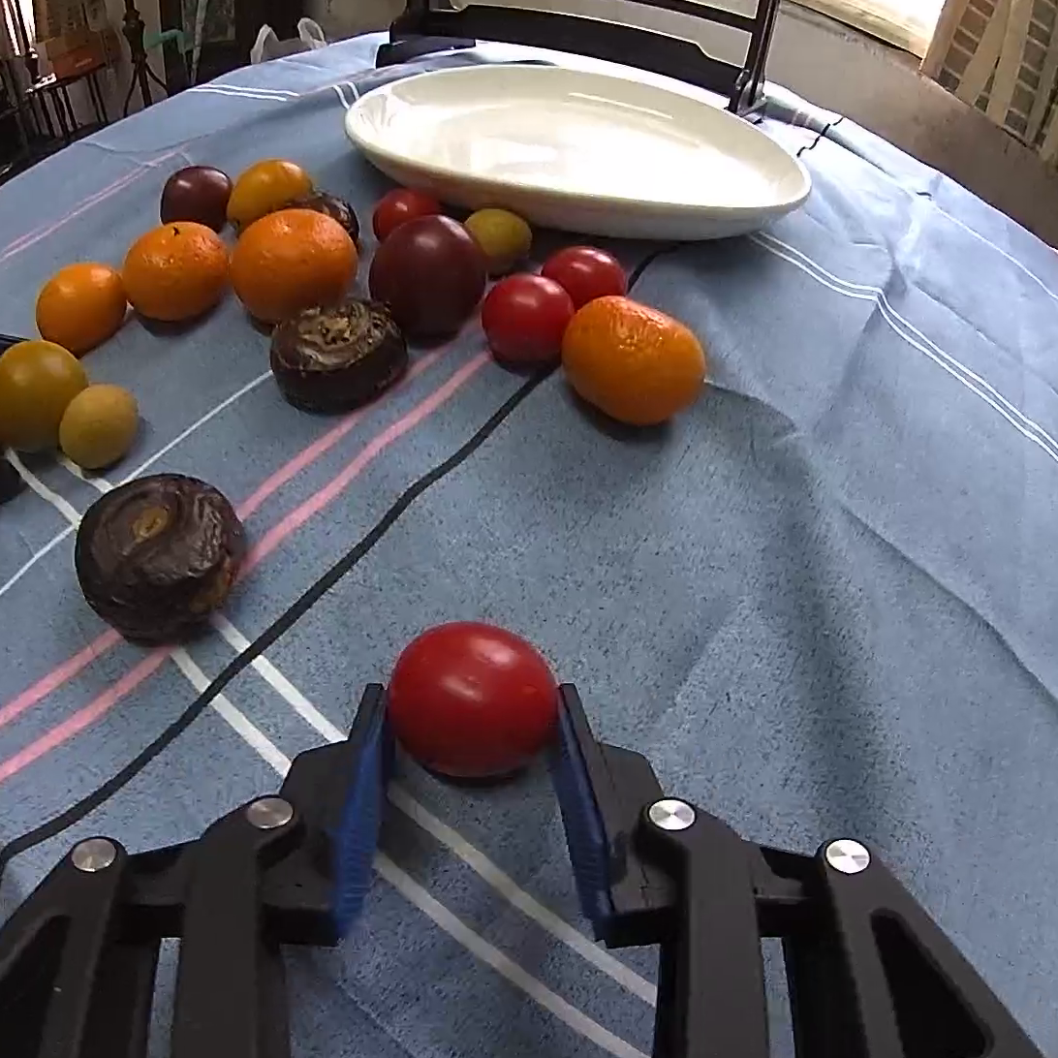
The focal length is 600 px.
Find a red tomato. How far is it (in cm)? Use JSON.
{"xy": [471, 694], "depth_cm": 10.3}
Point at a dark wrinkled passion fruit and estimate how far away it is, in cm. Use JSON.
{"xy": [159, 549], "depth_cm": 12.1}
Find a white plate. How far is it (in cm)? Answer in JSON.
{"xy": [584, 151], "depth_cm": 28.6}
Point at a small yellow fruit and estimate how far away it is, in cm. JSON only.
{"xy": [100, 422], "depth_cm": 14.9}
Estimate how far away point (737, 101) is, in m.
0.330
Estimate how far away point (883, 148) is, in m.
0.410
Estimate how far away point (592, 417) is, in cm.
17.6
